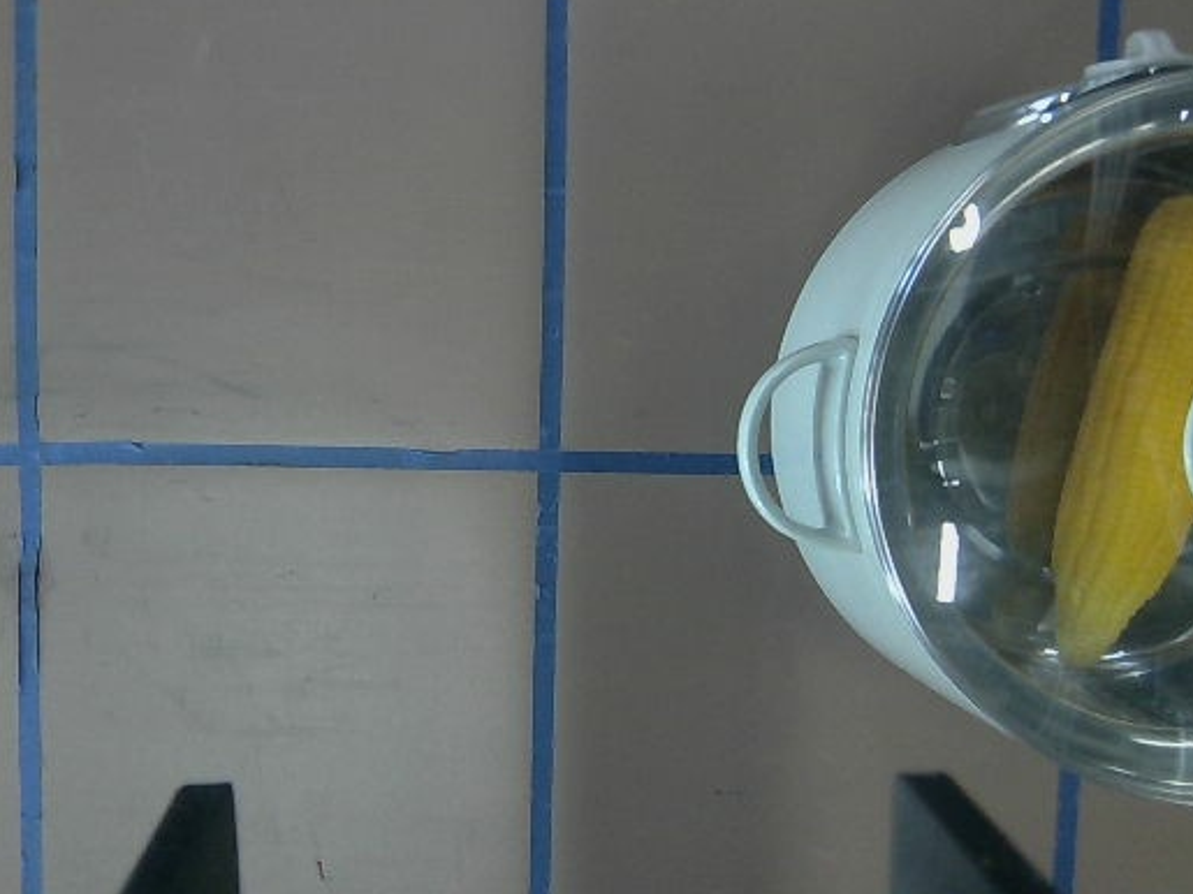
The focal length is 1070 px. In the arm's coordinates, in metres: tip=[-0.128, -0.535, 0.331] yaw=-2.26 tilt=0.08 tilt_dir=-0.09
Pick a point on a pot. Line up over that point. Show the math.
Pot: pixel (895, 401)
Spot straight below the gripper: (531, 513)
Offset right in the image ≈ 0.120 m
Offset up in the image ≈ 0.052 m
Image right, in the arm's axes = (cos(yaw), sin(yaw)) = (cos(-2.26), sin(-2.26)) = (-0.636, -0.772)
Image up, in the arm's axes = (-sin(yaw), cos(yaw)) = (0.772, -0.636)
Move = offset right × image right + offset up × image up = 0.120 × (-0.636, -0.772) + 0.052 × (0.772, -0.636) = (-0.036, -0.126) m
Target = tip + move = (-0.128, -0.535) + (-0.036, -0.126) = (-0.164, -0.661) m
Length of the move = √((-0.036)² + (-0.126)²) = 0.131 m
Lined up before the move (within 0.02 m)? 0.131 ≥ 0.02, so no
